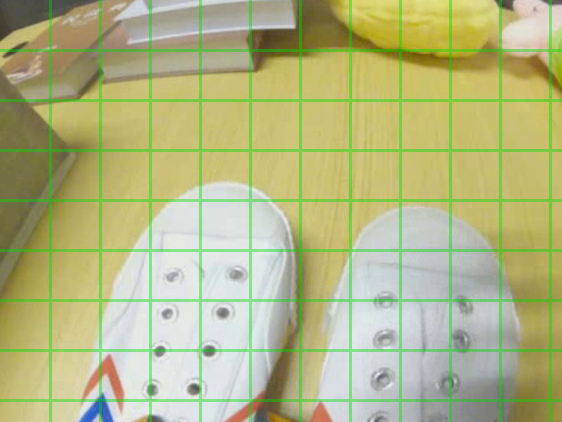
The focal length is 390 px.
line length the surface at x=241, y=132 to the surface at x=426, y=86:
17.5cm
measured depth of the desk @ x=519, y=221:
23.4cm
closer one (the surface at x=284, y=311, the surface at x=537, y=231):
The surface at x=284, y=311
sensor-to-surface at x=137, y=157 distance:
30.4cm
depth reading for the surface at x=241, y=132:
30.6cm
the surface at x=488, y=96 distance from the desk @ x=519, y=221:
15.3cm
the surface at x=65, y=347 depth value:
20.3cm
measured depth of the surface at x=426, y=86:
32.5cm
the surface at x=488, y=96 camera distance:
31.3cm
